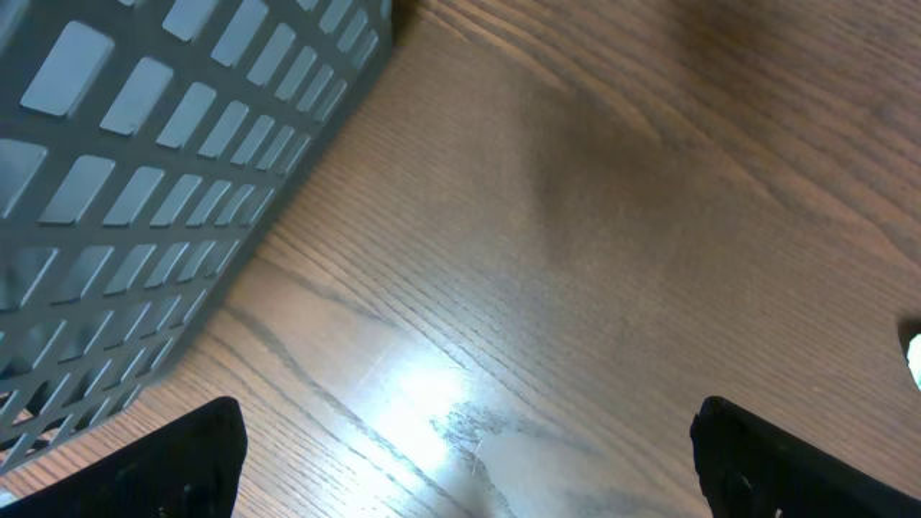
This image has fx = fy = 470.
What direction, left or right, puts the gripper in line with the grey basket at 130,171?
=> Left.
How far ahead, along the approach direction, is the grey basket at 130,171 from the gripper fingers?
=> 88 millimeters.
